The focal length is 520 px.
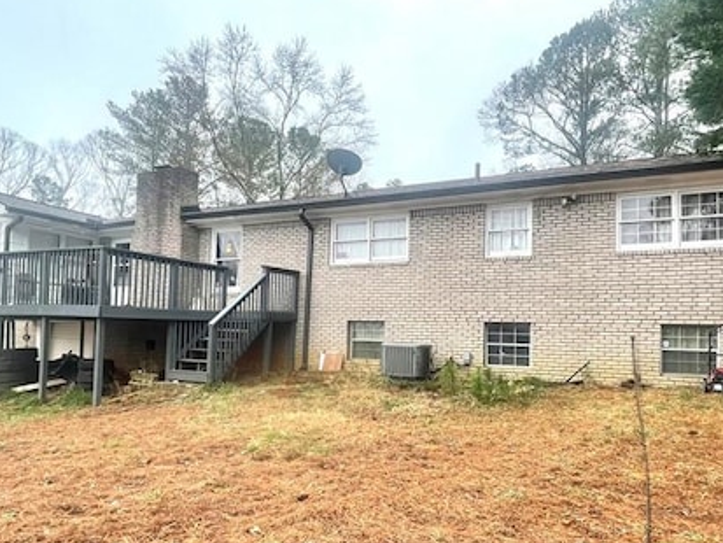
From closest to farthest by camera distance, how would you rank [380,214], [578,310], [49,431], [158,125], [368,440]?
1. [368,440]
2. [49,431]
3. [578,310]
4. [380,214]
5. [158,125]

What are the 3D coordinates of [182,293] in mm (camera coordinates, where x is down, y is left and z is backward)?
(497, 3734, -11163)

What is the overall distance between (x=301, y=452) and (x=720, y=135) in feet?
21.8

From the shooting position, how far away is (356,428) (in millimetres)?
6122

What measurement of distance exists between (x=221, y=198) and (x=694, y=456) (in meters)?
21.6

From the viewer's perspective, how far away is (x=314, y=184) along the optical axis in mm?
23045

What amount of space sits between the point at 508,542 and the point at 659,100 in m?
19.1

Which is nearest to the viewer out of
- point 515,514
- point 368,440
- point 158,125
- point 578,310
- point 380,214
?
point 515,514

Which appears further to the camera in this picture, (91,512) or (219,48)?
(219,48)

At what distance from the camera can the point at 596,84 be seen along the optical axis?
19071 millimetres

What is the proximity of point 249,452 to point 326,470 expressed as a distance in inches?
41.6

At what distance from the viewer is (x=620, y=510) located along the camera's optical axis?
11.0ft

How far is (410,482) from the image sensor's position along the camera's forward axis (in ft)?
13.4

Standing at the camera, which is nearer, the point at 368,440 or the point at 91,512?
the point at 91,512

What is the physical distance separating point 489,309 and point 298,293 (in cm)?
459

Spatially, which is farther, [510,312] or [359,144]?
[359,144]

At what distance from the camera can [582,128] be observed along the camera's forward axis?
19438 mm

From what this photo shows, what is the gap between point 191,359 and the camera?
1015cm

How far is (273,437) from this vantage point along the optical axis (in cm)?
577

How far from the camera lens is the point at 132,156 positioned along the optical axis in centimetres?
2385

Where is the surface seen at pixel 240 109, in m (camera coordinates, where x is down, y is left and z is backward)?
(-6.93, 5.19, -23.58)

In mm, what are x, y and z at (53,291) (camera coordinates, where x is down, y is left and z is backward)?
(412, 5724, -9989)

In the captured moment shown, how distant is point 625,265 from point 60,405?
32.9 ft
